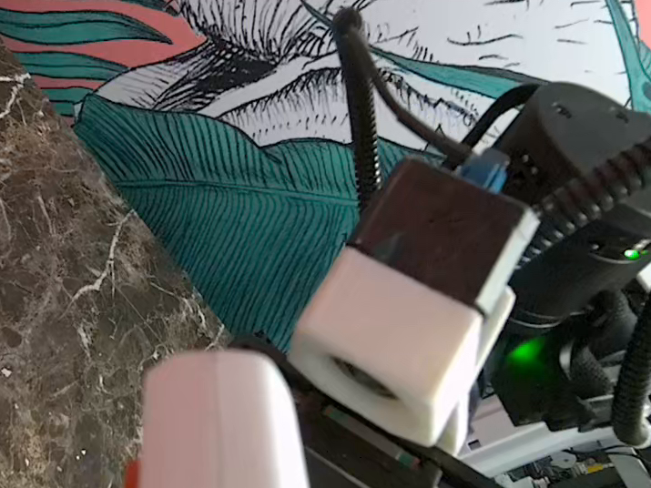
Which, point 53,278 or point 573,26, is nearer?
point 53,278

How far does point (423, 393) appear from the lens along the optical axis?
12.3cm

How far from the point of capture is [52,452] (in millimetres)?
387

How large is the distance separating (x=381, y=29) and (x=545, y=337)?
0.488m

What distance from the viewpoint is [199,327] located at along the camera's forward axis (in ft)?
2.204

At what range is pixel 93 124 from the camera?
2.364 feet

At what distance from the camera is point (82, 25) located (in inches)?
26.95

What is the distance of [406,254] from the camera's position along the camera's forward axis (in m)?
0.127

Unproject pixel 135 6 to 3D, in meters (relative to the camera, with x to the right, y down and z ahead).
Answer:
(-0.217, -0.247, 0.679)

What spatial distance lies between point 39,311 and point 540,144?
0.386m

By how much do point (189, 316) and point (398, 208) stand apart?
56.4cm

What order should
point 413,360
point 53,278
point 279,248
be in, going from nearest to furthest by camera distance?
point 413,360 < point 53,278 < point 279,248

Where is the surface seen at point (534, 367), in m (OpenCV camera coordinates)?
(0.083, 0.049, 0.274)

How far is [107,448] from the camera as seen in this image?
43.9 cm

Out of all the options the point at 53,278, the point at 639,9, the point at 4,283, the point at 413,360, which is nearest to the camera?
the point at 413,360

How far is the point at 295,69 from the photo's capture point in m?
0.704

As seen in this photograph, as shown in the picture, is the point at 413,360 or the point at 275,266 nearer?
the point at 413,360

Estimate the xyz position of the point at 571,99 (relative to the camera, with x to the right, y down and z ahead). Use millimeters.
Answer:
(77, -43, 225)

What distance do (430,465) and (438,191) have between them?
0.279 ft

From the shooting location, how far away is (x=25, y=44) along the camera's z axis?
69.0 cm

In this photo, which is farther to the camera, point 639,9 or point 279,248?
point 279,248

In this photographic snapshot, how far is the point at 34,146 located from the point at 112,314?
176 millimetres

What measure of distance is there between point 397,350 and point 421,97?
0.619 metres
